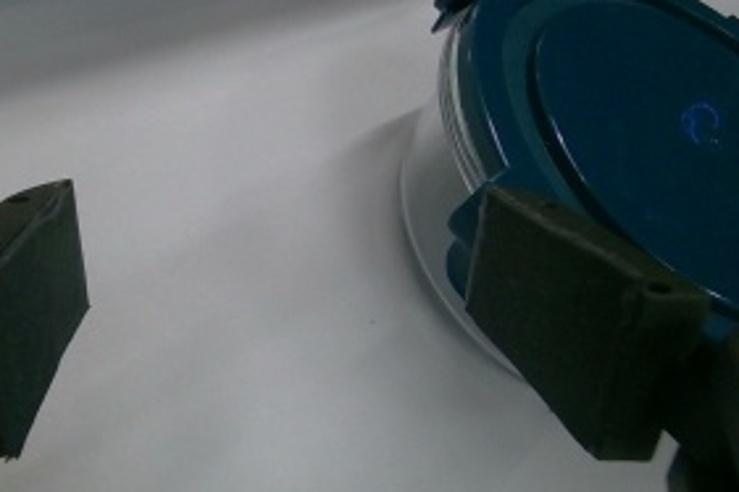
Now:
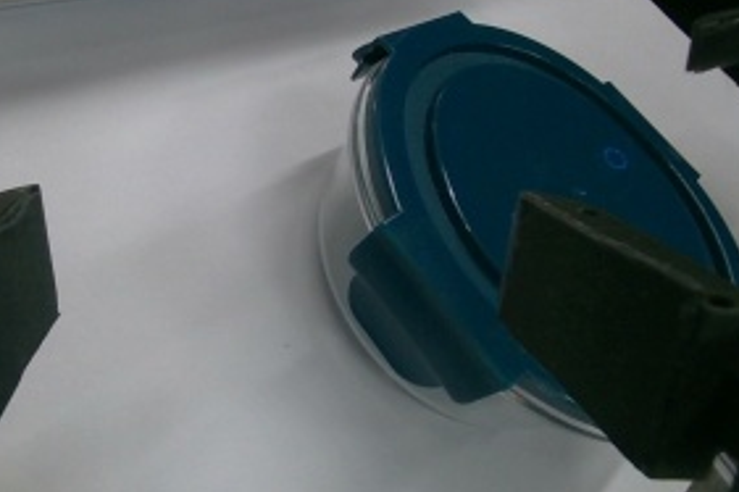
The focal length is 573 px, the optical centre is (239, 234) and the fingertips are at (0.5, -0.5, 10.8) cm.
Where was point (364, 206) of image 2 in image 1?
[462, 165]
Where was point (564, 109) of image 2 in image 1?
[684, 47]
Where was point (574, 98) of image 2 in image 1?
[693, 36]
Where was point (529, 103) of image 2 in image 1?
[644, 43]
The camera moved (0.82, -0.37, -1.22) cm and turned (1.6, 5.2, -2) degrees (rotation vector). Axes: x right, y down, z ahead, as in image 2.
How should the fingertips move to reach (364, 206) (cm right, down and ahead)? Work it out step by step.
Match in image 1: (462, 165)
Lens distortion: small
Corrected for the turn = (462, 165) rotated by (-1.6, -5.2, 2) degrees = (405, 190)
Parallax in x = 405 - 364 = 41 px
Pixels from centre = 405 - 239 = 166 px
Depth = (focal length × move right - pixels from centre × move ahead) / parallax = (573 × 0.82 - 166 × (-1.22)) / 41 = (469.86 - (-202.52)) / 41 = 672.38 / 41 = 16.4 cm
Right of the camera = (x - centre x) × depth / focal length = (364 - 239) × 16.4 / 573 = 3.6 cm
Down from the camera = (y - centre y) × depth / focal length = (206 - 234) × 16.4 / 573 = -0.8 cm
From the fingertips = (right, down, depth) - fingertips = (3.6, -0.8, 16.4) - (0.5, -0.5, 10.8) = (3.1, -0.3, 5.6) cm
Between the fingers? no
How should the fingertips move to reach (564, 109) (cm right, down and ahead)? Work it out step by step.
Match in image 1: (684, 47)
Lens distortion: small
Corrected for the turn = (684, 47) rotated by (-1.6, -5.2, 2) degrees = (608, 89)
Parallax in x = 608 - 564 = 44 px
Pixels from centre = 608 - 239 = 369 px
Depth = (focal length × move right - pixels from centre × move ahead) / parallax = (573 × 0.82 - 369 × (-1.22)) / 44 = (469.86 - (-450.18)) / 44 = 920.04 / 44 = 20.9 cm
Right of the camera = (x - centre x) × depth / focal length = (564 - 239) × 20.9 / 573 = 11.9 cm
Down from the camera = (y - centre y) × depth / focal length = (109 - 234) × 20.9 / 573 = -4.6 cm
From the fingertips = (right, down, depth) - fingertips = (11.9, -4.6, 20.9) - (0.5, -0.5, 10.8) = (11.4, -4.1, 10.1) cm
Between the fingers? no
